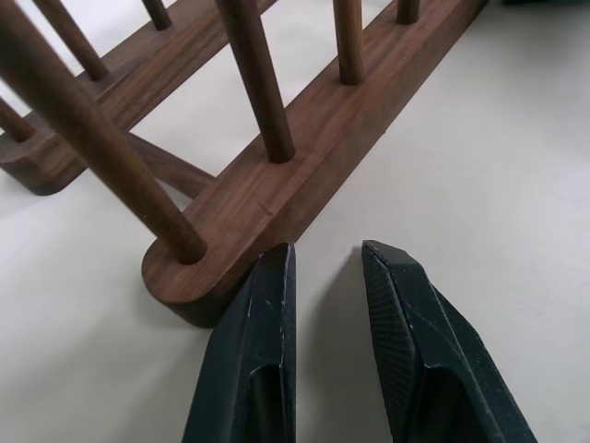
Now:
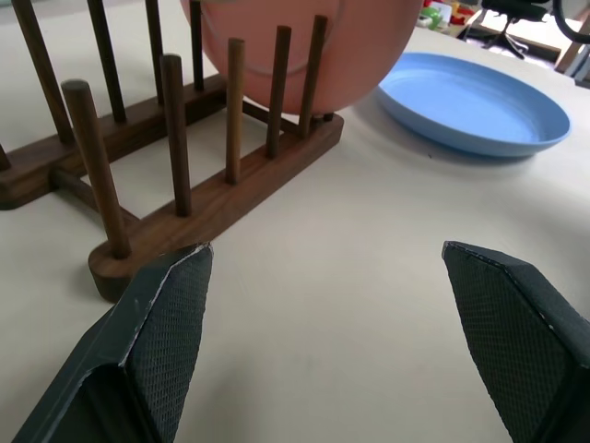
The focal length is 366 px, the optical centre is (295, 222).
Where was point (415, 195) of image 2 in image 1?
out of view
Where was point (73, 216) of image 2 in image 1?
hidden
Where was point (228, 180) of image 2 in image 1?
[345, 78]
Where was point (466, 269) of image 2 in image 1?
on the gripper
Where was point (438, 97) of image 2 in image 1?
out of view
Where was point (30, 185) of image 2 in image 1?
[66, 155]
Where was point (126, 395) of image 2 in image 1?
on the gripper
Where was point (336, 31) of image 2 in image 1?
out of view
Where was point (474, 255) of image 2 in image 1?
on the gripper
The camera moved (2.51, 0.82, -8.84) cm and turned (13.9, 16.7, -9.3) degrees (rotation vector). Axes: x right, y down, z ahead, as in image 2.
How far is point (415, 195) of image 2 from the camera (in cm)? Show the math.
In image 1: out of view, so can't triangulate
Depth ≈ 26.6 cm
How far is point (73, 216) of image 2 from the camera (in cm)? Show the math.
In image 1: hidden, so can't triangulate
Depth ≈ 20.0 cm
